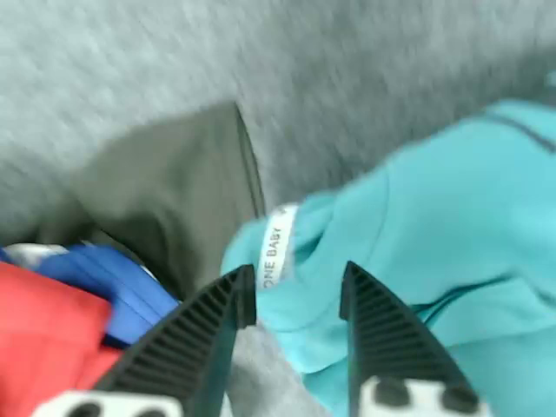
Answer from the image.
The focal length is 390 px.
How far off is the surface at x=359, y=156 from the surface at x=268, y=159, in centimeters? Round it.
Roughly 5 cm.
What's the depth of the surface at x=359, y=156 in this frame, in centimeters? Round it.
Roughly 22 cm.
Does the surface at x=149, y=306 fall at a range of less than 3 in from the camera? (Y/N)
N.
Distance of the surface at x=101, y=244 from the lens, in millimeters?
Roughly 215 mm.
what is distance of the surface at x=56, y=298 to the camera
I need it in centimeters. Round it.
Roughly 17 cm.
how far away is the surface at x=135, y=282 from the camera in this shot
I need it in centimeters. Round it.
Roughly 19 cm.
